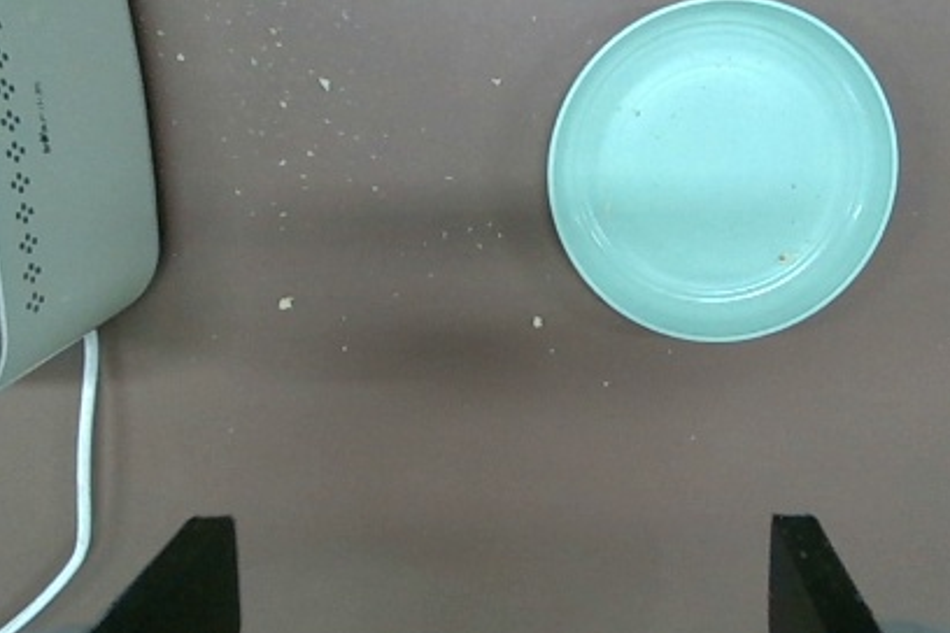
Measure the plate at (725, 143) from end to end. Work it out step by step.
Physical size ≈ 19.9 cm
Edges: (598, 293), (847, 45)
Size in the image = sqrt((847 - 598)^2 + (293 - 45)^2) = 351 px
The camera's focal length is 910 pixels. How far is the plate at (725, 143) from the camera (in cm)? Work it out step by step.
Distance from the camera = focal length * physical size / size in the image = 910 * 19.9 / 351 = 51.6 cm
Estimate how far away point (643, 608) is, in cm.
58.8
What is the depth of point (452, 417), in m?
0.559
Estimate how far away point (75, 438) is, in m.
0.554
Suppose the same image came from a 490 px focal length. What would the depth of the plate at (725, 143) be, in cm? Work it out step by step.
Distance from the camera = focal length * physical size / size in the image = 490 * 19.9 / 351 = 27.8 cm
